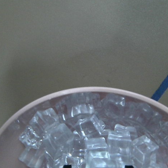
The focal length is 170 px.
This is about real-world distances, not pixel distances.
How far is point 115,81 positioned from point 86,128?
0.255ft

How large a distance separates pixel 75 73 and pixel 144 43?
0.312 ft

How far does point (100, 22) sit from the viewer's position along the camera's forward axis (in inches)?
8.19

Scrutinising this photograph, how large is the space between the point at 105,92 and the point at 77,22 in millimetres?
123

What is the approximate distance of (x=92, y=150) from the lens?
0.170 m

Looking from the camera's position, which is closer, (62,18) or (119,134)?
(119,134)

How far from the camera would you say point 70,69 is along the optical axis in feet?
0.723

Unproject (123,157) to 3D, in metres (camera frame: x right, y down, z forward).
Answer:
(0.039, 0.074, 0.166)

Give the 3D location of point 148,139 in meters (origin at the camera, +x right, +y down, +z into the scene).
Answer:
(0.064, 0.056, 0.167)

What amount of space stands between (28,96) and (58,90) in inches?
1.68

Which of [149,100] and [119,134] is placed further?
[119,134]

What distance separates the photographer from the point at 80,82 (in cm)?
22.2

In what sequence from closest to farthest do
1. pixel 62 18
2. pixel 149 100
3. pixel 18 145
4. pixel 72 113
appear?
pixel 149 100 → pixel 72 113 → pixel 18 145 → pixel 62 18

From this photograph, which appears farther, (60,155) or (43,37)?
(43,37)

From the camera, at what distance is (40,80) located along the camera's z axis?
22.6 centimetres

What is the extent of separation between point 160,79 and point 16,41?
194 millimetres

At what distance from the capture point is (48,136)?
0.176 m

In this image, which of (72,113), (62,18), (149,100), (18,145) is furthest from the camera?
(62,18)

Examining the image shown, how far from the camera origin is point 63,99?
165 millimetres

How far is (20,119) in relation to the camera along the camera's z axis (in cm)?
15.2

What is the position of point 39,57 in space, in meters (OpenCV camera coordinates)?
(-0.059, -0.036, 0.221)

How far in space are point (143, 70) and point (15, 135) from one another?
0.167m

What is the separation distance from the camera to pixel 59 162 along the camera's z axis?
0.181 metres
